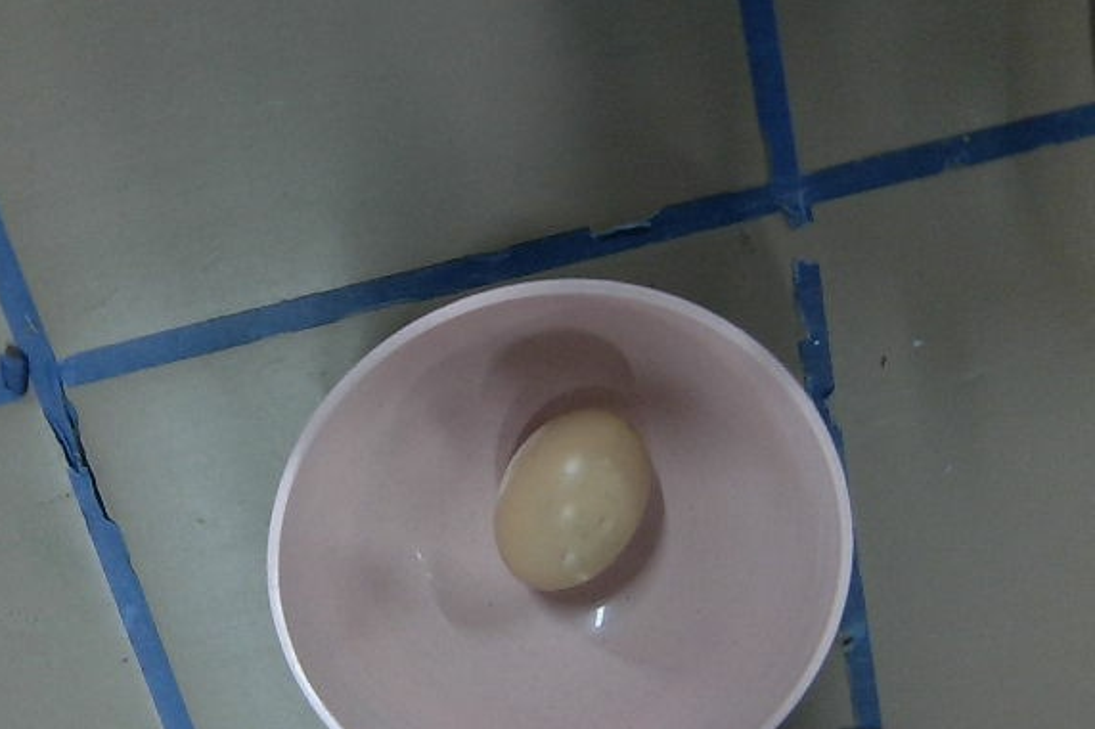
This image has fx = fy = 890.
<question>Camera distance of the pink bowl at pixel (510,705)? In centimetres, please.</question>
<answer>25.0</answer>
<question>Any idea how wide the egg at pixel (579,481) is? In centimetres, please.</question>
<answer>4.0</answer>
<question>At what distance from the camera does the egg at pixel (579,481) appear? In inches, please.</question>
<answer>9.4</answer>
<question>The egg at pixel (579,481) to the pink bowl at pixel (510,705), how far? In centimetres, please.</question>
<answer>6.7</answer>
